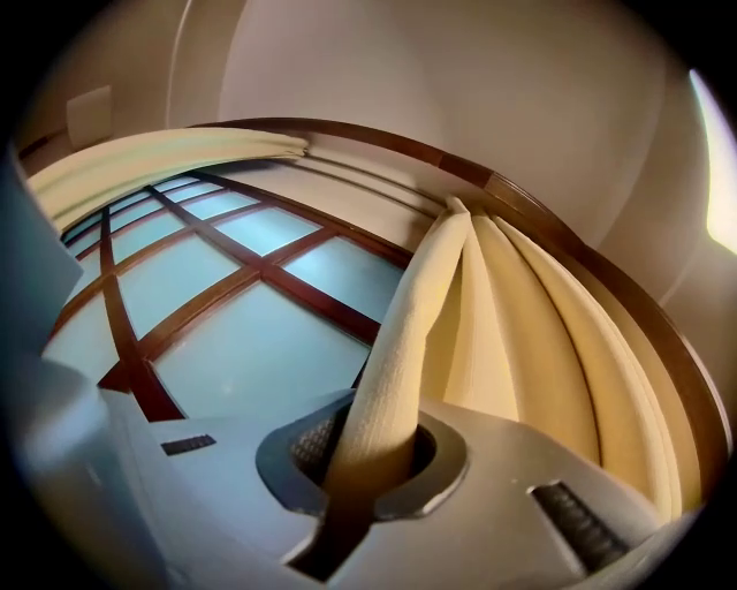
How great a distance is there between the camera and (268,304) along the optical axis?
0.251 meters

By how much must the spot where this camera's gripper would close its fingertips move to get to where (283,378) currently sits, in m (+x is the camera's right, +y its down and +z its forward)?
(-0.096, 0.047, 0.079)

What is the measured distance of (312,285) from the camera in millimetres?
307

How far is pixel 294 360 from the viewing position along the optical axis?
0.206m

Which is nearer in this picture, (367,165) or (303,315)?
(303,315)

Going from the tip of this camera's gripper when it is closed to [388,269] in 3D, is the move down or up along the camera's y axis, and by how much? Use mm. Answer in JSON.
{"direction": "up", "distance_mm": 119}

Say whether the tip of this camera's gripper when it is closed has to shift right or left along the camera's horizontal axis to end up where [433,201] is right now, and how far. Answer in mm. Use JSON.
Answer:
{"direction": "right", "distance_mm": 288}

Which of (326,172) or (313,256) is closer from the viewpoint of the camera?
(313,256)

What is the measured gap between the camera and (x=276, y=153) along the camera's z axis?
2.033 ft

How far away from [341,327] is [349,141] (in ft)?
2.849

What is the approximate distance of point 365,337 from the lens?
0.264 metres

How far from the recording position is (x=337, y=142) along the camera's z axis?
67.0cm

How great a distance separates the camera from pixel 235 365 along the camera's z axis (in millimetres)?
173

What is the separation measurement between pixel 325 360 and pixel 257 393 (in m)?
0.093

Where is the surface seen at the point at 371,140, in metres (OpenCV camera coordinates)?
(0.007, -0.592, 0.529)

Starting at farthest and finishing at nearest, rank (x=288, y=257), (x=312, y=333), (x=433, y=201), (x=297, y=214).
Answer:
1. (x=433, y=201)
2. (x=297, y=214)
3. (x=288, y=257)
4. (x=312, y=333)

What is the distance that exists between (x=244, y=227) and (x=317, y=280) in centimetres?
27.7

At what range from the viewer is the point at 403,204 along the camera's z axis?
0.739 m

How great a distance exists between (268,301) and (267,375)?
12.0cm

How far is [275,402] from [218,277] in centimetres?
24.3

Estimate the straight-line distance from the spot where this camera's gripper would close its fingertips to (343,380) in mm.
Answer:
118

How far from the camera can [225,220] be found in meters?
0.376

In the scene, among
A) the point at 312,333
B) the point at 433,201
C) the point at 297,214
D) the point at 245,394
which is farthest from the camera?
the point at 433,201

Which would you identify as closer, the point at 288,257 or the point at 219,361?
the point at 219,361

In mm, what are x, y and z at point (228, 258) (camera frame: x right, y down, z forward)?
(-283, -75, 289)

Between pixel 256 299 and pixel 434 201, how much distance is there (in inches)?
29.95

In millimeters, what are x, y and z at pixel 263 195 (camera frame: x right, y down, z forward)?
(-397, -376, 536)
